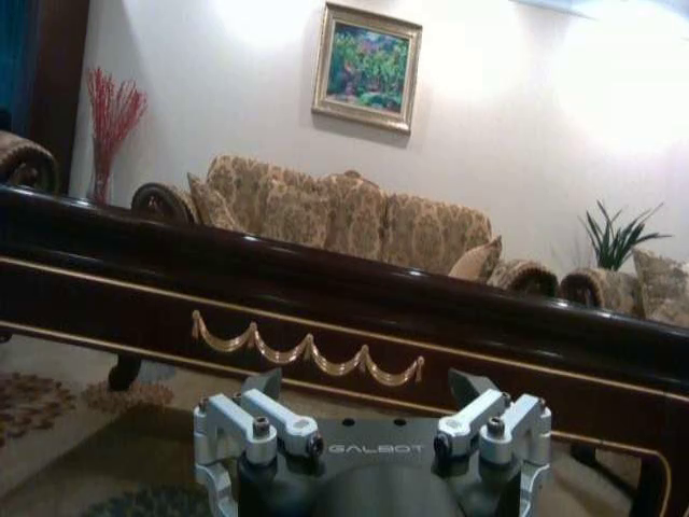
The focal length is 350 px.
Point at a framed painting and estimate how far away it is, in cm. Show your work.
Pixel: (366, 67)
Edges: (317, 61), (416, 74)
Apparent size = sqrt((416 - 317)^2 + (74 - 61)^2) = 100 px
Real size: about 78.9 cm
Depth = focal length * real size / apparent size = 350 * 78.9 / 100 = 276.2 cm
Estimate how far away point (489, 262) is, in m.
2.00
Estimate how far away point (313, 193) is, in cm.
239.3
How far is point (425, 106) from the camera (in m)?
2.76
